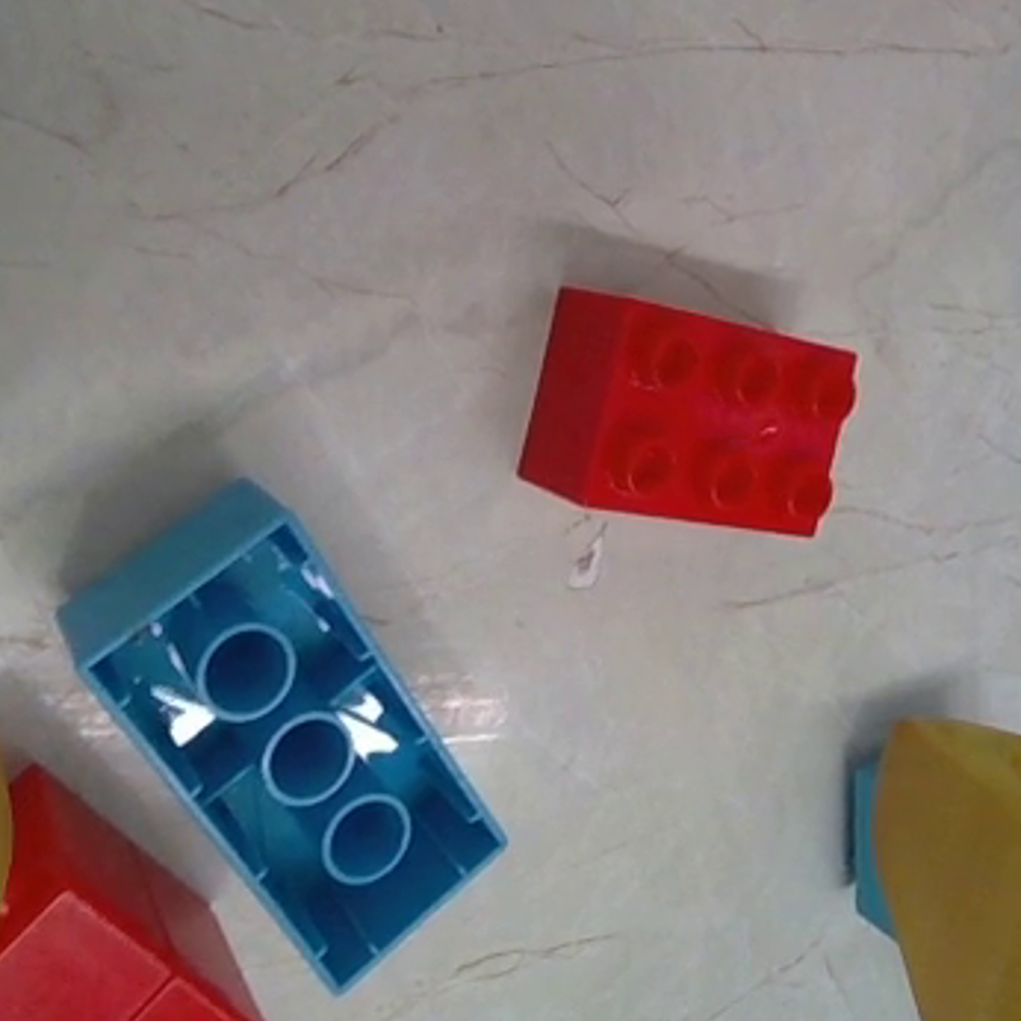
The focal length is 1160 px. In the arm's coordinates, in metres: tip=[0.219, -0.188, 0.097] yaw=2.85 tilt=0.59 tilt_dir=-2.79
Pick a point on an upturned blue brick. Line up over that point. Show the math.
Upturned blue brick: pixel (284, 733)
Going straight down, the gripper lands at: (207, 581)
Gap right in the picture: about 0.010 m
Gap up in the picture: about -0.024 m
Picture right, in the arm's axes = (cos(yaw), sin(yaw)) = (cos(2.85), sin(2.85)) = (-0.958, 0.287)
Picture up, in the arm's axes = (-sin(yaw), cos(yaw)) = (-0.287, -0.958)
Move = gap right * picture right + gap up * picture up = 0.010 * (-0.958, 0.287) + (-0.024) * (-0.287, -0.958) = (-0.003, 0.026) m
Target = tip + move = (0.219, -0.188) + (-0.003, 0.026) = (0.216, -0.162) m
Distance to move = sqrt((-0.003)^2 + 0.026^2) = 0.026 m
Lined up to begin with (within 0.02 m)? 0.026 >= 0.02, so no
